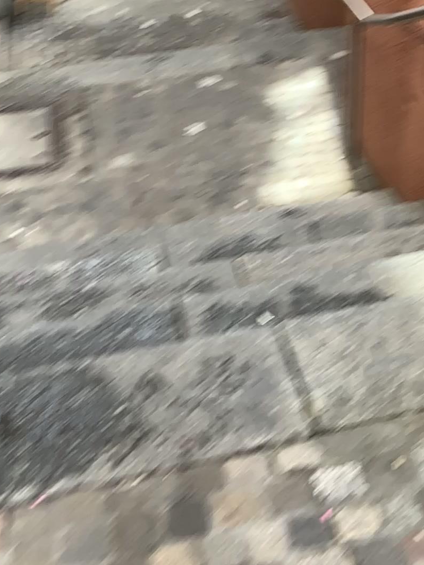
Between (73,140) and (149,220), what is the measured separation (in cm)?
101

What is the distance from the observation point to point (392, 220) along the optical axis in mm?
3275

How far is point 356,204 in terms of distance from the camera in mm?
3650

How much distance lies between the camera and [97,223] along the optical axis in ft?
12.9

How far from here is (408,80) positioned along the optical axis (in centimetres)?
337

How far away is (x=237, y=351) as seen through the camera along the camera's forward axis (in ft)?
7.14

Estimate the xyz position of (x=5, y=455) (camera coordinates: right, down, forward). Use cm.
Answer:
(-46, 38, 198)

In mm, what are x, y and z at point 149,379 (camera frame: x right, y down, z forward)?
(-153, 236, 2134)

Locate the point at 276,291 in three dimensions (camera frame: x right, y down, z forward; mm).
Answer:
(198, 28, 2593)

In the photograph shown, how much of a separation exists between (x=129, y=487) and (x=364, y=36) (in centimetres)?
229

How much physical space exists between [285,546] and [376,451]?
1.03 feet

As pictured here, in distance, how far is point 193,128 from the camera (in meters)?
4.65

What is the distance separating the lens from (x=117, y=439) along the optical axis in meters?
1.99

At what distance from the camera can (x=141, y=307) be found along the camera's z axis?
8.61 ft

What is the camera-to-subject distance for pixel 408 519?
1.73 metres
